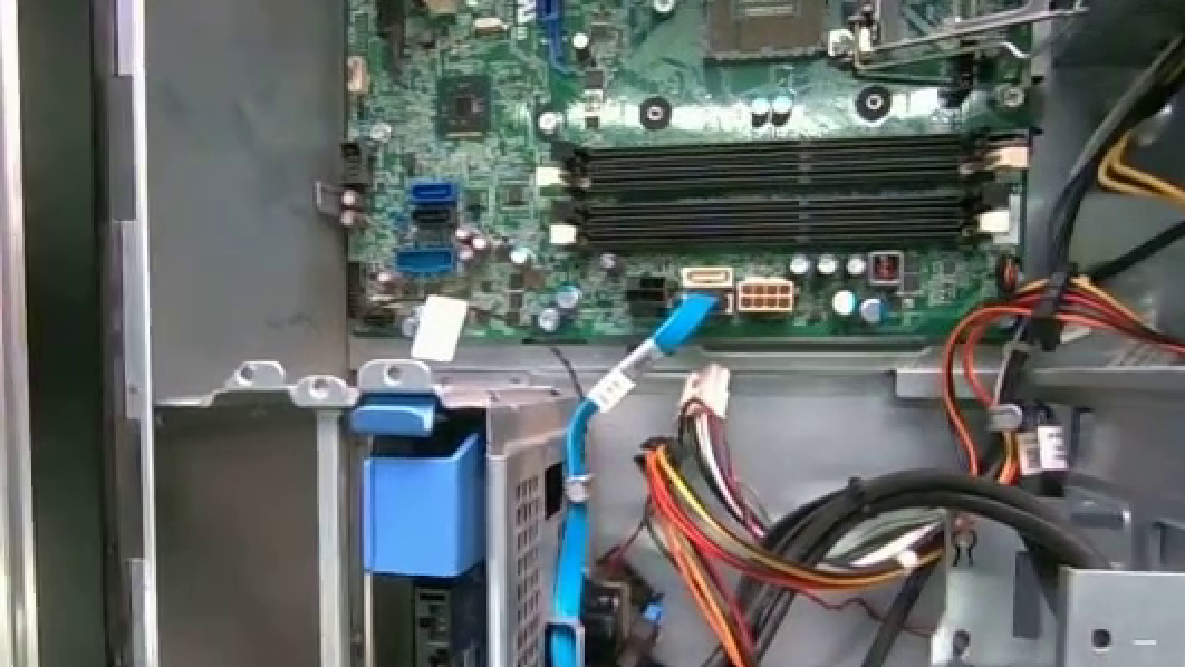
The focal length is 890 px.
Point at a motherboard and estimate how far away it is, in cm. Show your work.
Location: (634, 92)
Edges: (349, 112), (1029, 112)
Size in the image = 1029 - 349 = 680 px
True size ≈ 24.8 cm
Distance = focal length · true size / size in the image = 890 · 24.8 / 680 = 32.5 cm
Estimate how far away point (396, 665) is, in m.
0.21
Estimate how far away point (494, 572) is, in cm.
20.8
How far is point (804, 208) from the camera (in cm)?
31.0
